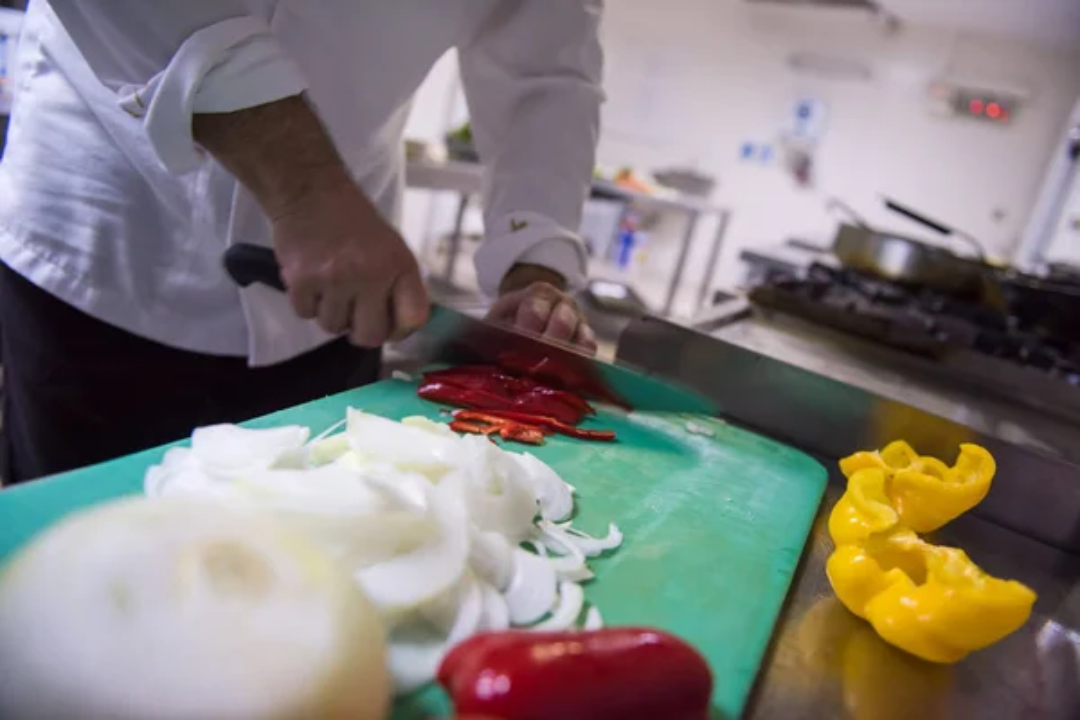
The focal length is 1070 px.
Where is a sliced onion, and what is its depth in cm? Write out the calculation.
Pixel: (423, 560)
Endpoints: (380, 611), (463, 504)
Span in the image = √((463 - 380)² + (611 - 504)²) = 135 px
Actual span ≈ 6.1 cm
Distance from the camera = focal length · actual span / span in the image = 1070 · 6.1 / 135 = 48.3 cm
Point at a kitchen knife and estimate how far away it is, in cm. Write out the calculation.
Pixel: (503, 348)
Endpoints: (225, 261), (715, 413)
Span in the image = √((715 - 225)² + (413 - 261)²) = 513 px
Actual span ≈ 37.1 cm
Distance from the camera = focal length · actual span / span in the image = 1070 · 37.1 / 513 = 77.4 cm
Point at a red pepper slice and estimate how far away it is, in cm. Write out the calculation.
Pixel: (504, 384)
Endpoints: (425, 373), (594, 409)
Span in the image = √((594 - 425)² + (409 - 373)²) = 173 px
Actual span ≈ 12.1 cm
Distance from the camera = focal length · actual span / span in the image = 1070 · 12.1 / 173 = 74.8 cm
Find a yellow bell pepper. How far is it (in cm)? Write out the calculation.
Pixel: (926, 596)
Endpoints: (827, 564), (1021, 625)
Span in the image = √((1021 - 827)² + (625 - 564)²) = 203 px
Actual span ≈ 10.1 cm
Distance from the camera = focal length · actual span / span in the image = 1070 · 10.1 / 203 = 53.2 cm
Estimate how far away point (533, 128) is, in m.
0.91
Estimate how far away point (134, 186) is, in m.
0.76
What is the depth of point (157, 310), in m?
0.77
